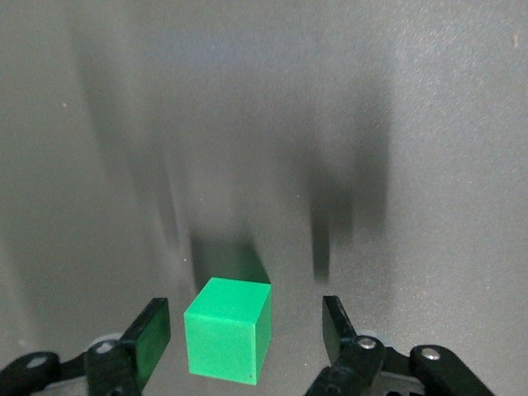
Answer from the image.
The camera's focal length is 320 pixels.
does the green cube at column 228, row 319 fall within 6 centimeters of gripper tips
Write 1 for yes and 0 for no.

1

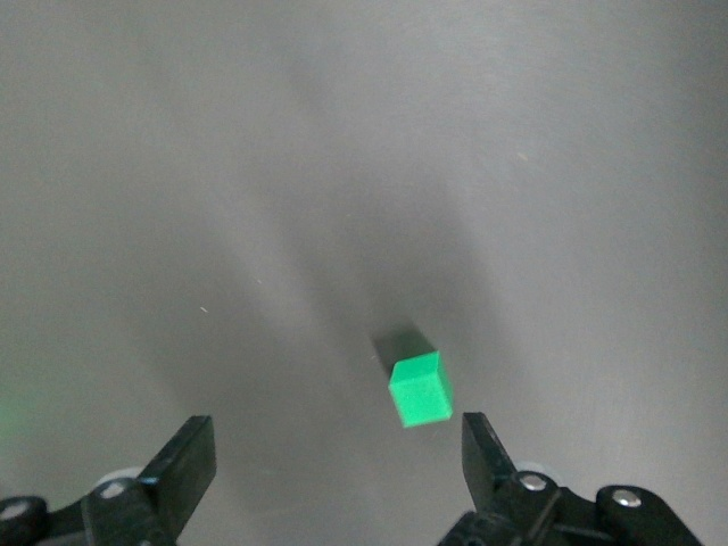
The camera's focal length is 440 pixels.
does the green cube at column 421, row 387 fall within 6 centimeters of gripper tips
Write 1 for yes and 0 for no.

0

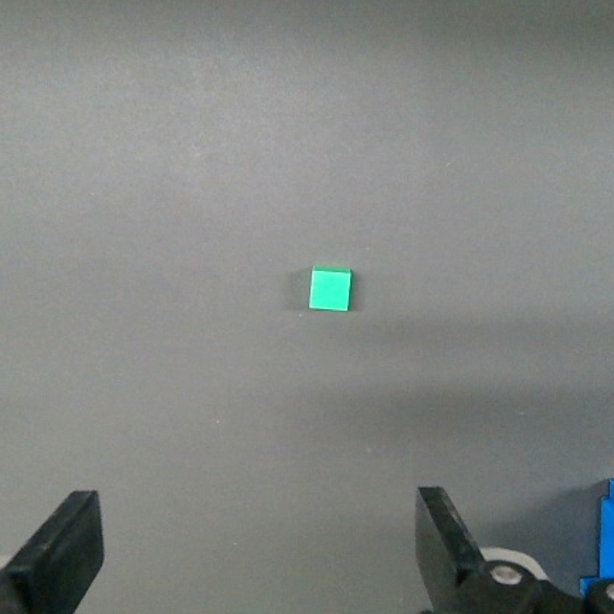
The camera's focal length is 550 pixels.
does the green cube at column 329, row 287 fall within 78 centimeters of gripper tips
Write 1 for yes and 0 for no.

1

